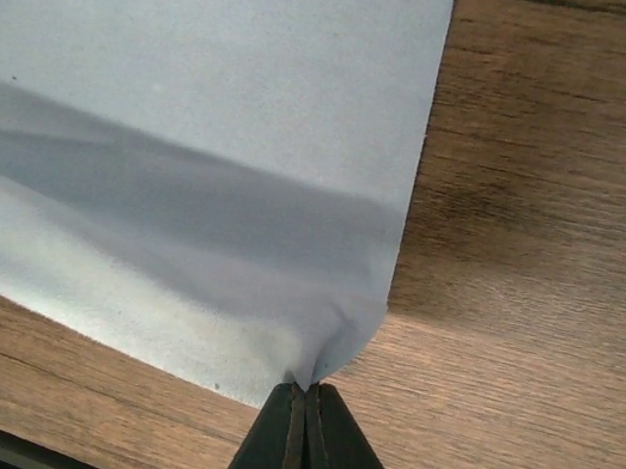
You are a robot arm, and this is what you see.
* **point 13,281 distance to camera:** 139 mm
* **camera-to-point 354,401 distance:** 131 mm
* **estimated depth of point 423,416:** 127 mm
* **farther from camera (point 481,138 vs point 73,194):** point 73,194
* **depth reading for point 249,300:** 125 mm
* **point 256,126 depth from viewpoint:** 108 mm
